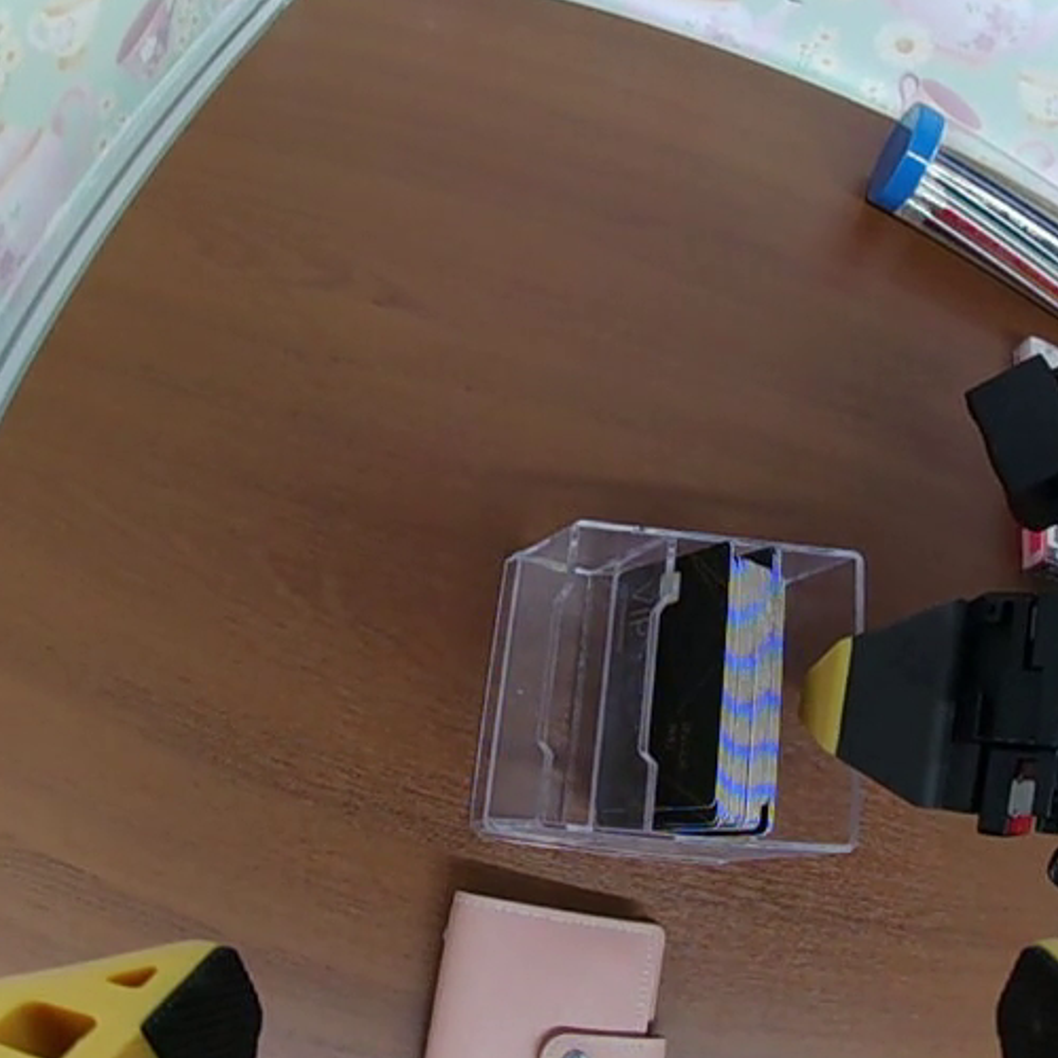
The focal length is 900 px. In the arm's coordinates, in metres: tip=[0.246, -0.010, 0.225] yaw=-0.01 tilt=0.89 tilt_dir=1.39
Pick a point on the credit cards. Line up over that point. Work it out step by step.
Credit cards: at (724, 690)
Where the gripper would land: (519, 934)
Offset right in the picture ≈ 0.058 m
Offset up in the picture ≈ 0.076 m
Picture right, in the arm's axes = (cos(yaw), sin(yaw)) = (cos(-0.01), sin(-0.01)) = (1.000, -0.010)
Picture up, in the arm's axes = (-sin(yaw), cos(yaw)) = (0.010, 1.000)
Move = offset right * picture right + offset up * picture up = 0.058 * (1.000, -0.010) + 0.076 * (0.010, 1.000) = (0.059, 0.075) m
Goal = tip + move = (0.246, -0.010) + (0.059, 0.075) = (0.305, 0.065) m
Length of the move = sqrt(0.059^2 + 0.075^2) = 0.095 m
Already lined up (within 0.02 m)? 0.095 >= 0.02, so no
